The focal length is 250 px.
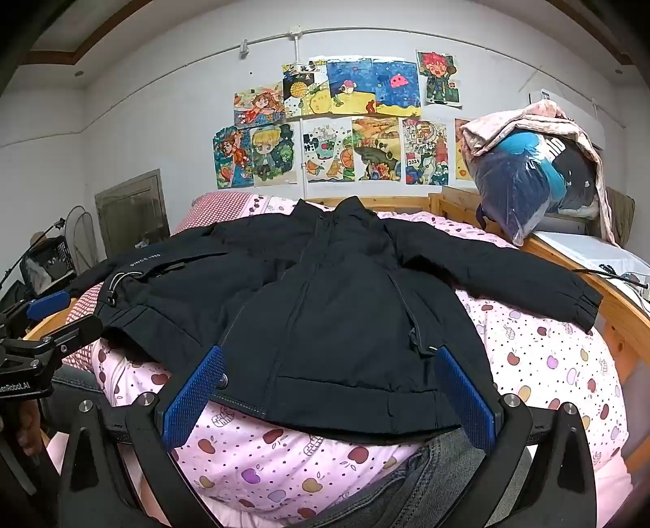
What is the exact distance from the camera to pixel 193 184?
1.385 m

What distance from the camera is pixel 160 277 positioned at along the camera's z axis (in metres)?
0.266

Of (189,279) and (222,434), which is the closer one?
(222,434)

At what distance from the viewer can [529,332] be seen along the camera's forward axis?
0.248 metres

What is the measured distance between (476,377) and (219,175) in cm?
159.3

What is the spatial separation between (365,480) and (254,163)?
1.471 meters

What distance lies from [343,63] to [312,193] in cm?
80.4

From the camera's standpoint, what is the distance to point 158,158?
1319 millimetres

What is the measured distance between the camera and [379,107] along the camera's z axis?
1.104m

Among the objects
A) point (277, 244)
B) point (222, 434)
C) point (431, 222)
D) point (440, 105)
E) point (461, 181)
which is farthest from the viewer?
point (461, 181)

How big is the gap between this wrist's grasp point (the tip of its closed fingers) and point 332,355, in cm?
8.6

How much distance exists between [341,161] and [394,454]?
1.323 meters

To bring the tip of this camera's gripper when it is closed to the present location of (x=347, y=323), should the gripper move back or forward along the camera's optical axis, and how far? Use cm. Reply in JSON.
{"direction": "forward", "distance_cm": 10.8}

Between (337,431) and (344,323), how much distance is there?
0.105 m

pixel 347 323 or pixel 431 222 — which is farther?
pixel 431 222

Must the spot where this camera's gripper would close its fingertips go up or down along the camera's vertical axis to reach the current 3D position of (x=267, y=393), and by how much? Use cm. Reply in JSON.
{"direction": "down", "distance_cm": 5.8}

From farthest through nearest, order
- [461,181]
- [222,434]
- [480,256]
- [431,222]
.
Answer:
[461,181] → [431,222] → [480,256] → [222,434]

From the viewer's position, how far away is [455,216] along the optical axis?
1023 millimetres

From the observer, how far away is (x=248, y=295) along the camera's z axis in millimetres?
276

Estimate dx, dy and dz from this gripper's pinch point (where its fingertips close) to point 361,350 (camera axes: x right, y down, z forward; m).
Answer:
(0.030, 0.031, 0.087)

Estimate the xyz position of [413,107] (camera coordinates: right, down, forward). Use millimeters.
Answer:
(473, -911, 1081)

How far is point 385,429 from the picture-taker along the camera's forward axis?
0.591 feet

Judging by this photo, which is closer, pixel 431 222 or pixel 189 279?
pixel 189 279

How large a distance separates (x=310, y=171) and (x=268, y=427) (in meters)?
1.308

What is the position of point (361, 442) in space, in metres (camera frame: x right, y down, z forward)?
(0.032, 0.153, 0.190)

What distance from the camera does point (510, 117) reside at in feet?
1.493

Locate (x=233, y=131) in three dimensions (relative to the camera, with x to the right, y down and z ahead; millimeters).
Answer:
(-551, -842, 1227)
